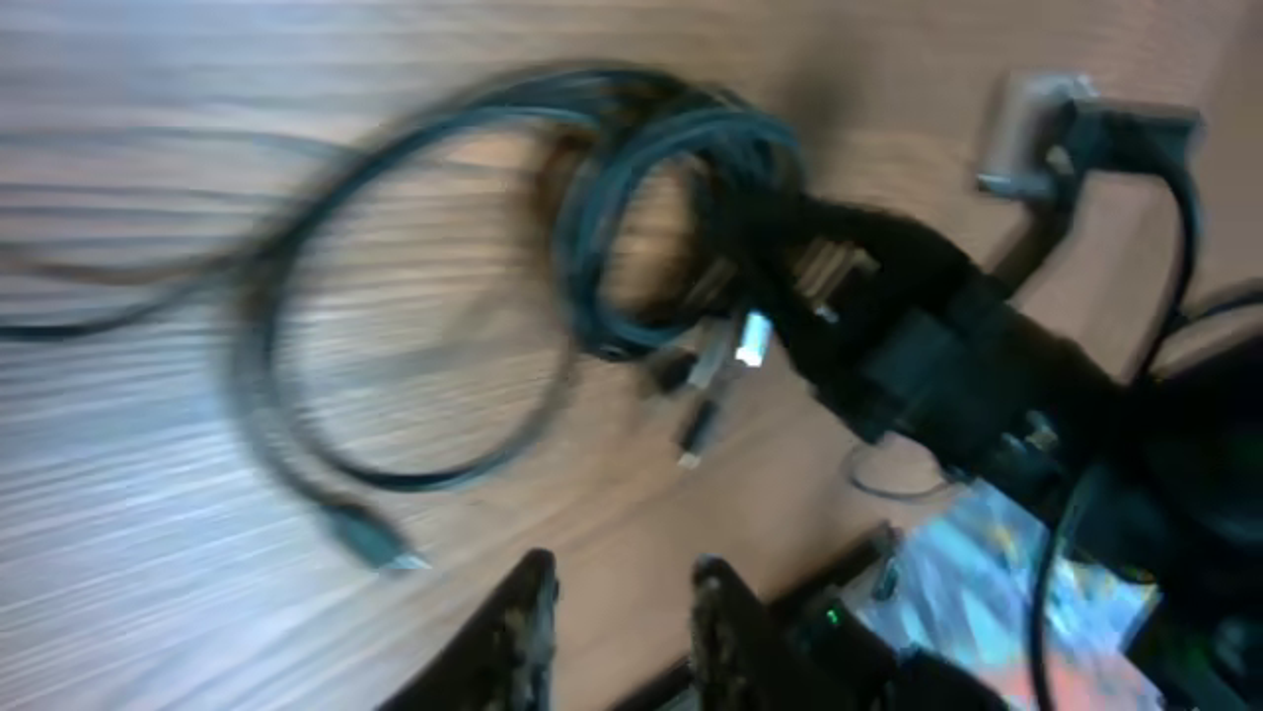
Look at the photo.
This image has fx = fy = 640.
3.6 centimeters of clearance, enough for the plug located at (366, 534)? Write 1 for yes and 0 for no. 1
